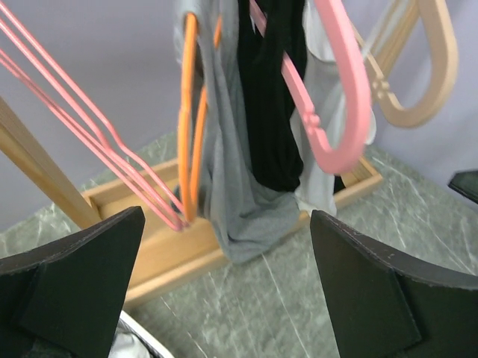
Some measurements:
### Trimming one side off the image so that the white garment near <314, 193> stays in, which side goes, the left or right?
left

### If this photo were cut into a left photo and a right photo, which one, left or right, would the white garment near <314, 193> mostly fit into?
right

